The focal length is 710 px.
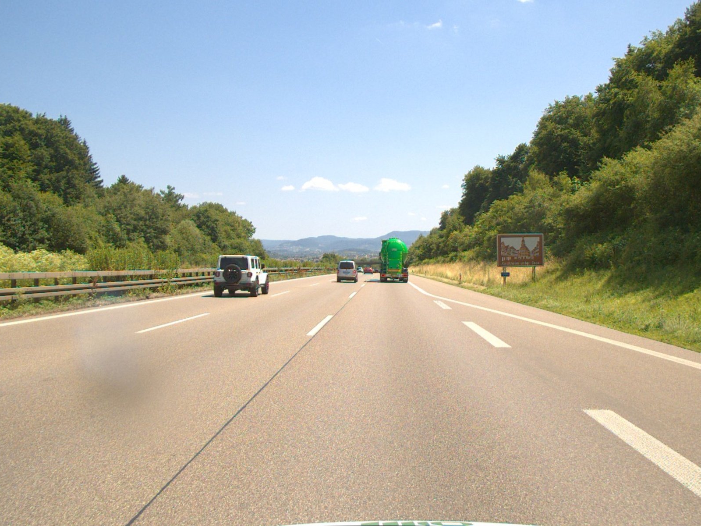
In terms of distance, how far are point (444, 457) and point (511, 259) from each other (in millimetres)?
40427

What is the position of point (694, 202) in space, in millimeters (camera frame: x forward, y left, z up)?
(30074, -14907, 2482)

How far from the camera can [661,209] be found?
1398 inches

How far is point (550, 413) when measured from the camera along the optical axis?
287 inches

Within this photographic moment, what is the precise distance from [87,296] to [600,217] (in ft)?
105

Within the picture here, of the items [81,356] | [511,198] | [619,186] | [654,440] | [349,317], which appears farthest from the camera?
[511,198]

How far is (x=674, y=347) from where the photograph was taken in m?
13.3

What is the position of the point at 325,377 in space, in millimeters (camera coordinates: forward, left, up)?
(9667, 341, -1489)

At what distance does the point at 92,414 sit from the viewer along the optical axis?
7.32 meters

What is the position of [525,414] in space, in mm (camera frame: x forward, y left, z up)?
(7261, -1811, -1496)

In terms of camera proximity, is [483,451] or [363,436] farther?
[363,436]

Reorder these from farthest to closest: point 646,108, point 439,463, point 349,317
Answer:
point 646,108, point 349,317, point 439,463

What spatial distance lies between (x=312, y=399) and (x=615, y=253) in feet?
100

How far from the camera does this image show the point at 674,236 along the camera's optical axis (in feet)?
94.7

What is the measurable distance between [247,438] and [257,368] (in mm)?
4299

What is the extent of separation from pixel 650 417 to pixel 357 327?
10.8m

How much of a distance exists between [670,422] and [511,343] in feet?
23.3

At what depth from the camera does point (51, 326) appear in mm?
17300

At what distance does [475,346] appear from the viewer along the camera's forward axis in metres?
13.5

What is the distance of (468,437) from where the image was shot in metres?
6.26

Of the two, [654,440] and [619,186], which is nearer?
[654,440]

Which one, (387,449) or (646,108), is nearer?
(387,449)

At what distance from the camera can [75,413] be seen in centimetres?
745
